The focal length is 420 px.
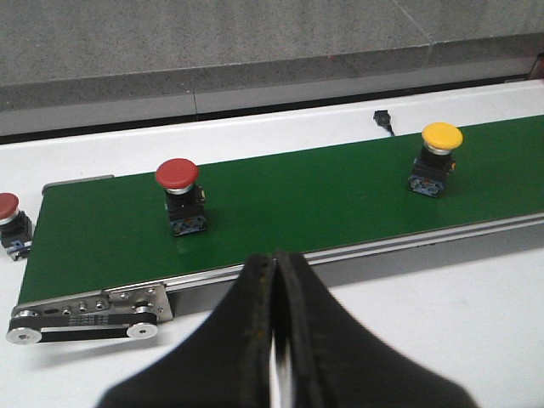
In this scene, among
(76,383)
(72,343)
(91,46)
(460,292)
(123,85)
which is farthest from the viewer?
(91,46)

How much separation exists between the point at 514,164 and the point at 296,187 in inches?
10.01

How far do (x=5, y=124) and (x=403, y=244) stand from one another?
0.579 meters

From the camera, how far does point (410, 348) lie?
410 mm

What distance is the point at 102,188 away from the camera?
469 millimetres

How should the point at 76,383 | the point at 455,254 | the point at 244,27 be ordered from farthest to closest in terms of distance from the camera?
1. the point at 244,27
2. the point at 455,254
3. the point at 76,383

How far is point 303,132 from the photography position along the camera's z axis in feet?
2.119

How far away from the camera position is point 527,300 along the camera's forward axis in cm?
44.1

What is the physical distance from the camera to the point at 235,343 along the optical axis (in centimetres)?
7.2

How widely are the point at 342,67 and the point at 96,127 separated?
1.284 ft

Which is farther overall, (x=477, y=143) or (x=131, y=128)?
(x=131, y=128)

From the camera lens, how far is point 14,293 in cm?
45.6

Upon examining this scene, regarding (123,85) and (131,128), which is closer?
(123,85)

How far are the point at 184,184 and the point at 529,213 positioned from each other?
1.151 feet

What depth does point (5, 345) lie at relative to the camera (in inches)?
16.29

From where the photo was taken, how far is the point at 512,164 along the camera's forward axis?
48.4 centimetres

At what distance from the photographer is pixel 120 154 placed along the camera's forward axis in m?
0.612

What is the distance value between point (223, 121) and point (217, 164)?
18.9cm

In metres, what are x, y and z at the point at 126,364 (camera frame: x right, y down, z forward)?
(-0.140, 0.171, 0.401)

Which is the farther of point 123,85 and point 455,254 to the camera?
point 123,85

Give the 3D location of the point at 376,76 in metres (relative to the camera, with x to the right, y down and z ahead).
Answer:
(0.168, -0.176, 0.674)

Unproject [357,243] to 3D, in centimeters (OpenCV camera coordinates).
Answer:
(8.4, 5.8, 41.2)

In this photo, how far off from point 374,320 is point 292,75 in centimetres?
37.7
